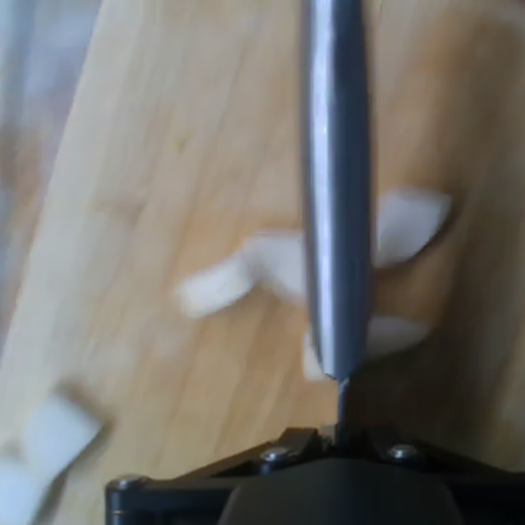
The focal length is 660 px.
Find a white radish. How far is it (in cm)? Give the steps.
Pixel: (60, 429)
Edge pixels: (27, 462), (81, 407)
Apparent size = √((81 − 27)² + (462 − 407)²) = 77 px
Actual size ≈ 3.2 cm
Depth = focal length × actual size / apparent size = 660 × 3.2 / 77 = 27.4 cm
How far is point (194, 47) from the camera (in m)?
0.255
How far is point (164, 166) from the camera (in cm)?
26.3
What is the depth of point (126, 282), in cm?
27.1
